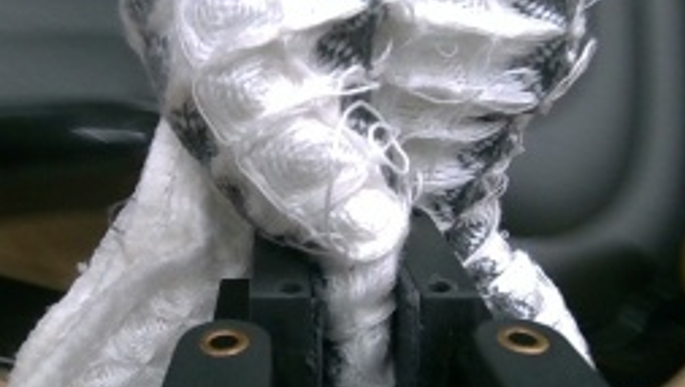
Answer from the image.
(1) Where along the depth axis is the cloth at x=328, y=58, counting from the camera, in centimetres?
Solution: 8.3
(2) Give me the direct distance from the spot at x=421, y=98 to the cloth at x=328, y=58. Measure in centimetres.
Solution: 1.7
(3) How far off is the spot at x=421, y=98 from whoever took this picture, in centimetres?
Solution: 9.2
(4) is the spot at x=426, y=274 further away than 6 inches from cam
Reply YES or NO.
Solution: NO
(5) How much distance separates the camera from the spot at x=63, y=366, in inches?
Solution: 3.6
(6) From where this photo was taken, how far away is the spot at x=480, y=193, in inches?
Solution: 4.2
